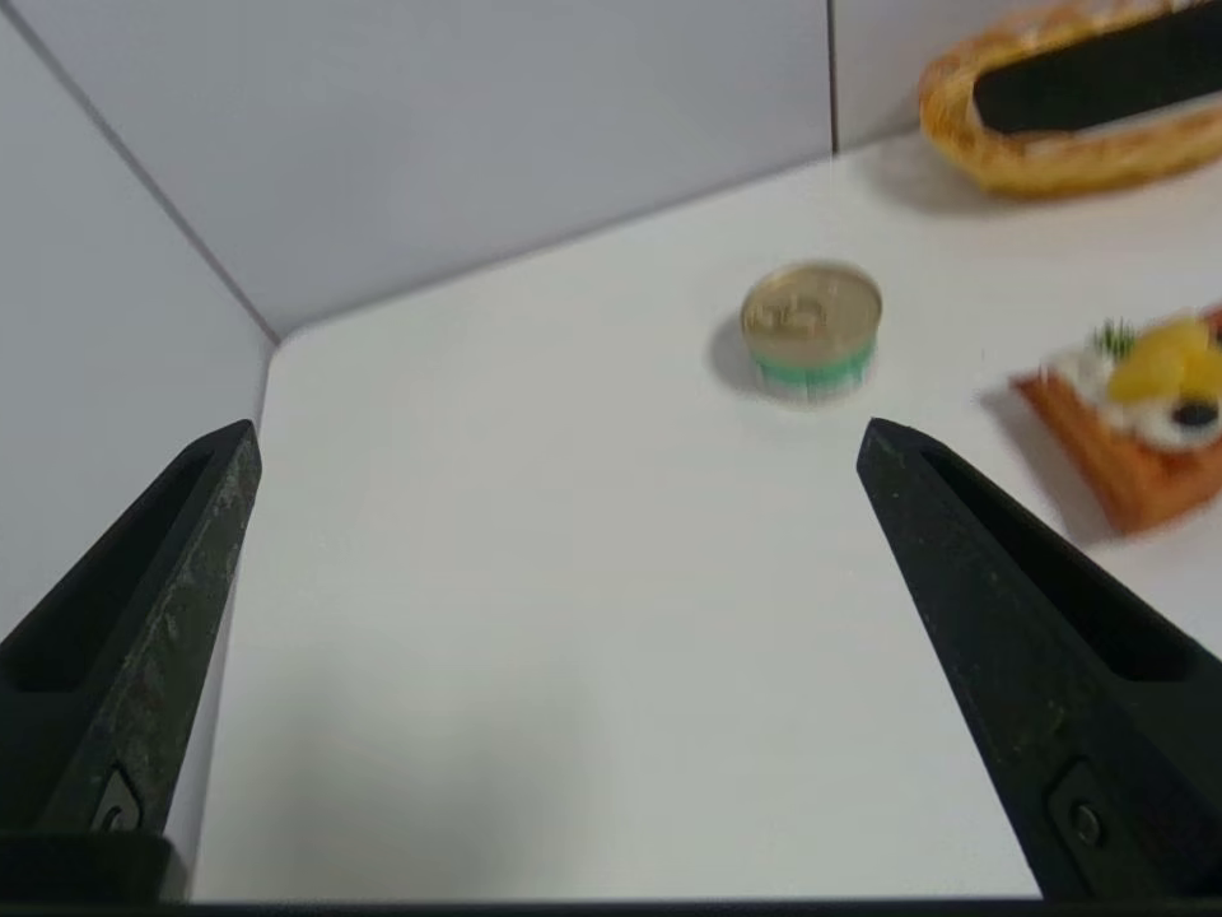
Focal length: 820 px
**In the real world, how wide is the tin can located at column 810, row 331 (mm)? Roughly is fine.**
Approximately 66 millimeters.

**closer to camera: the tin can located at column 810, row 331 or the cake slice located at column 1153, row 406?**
The cake slice.

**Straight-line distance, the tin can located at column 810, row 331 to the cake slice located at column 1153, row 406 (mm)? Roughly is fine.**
Approximately 139 millimeters.

